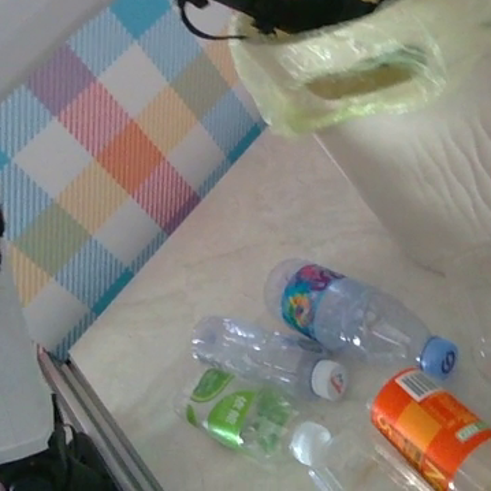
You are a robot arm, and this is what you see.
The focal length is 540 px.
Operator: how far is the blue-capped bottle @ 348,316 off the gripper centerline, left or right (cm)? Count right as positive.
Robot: +10.3
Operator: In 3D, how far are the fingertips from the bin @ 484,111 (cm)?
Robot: 33.3
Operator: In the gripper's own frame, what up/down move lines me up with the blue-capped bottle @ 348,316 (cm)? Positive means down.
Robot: +26.5
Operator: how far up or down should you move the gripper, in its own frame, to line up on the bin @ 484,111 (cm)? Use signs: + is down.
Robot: +5.5
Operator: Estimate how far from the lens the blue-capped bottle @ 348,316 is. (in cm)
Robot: 48.9
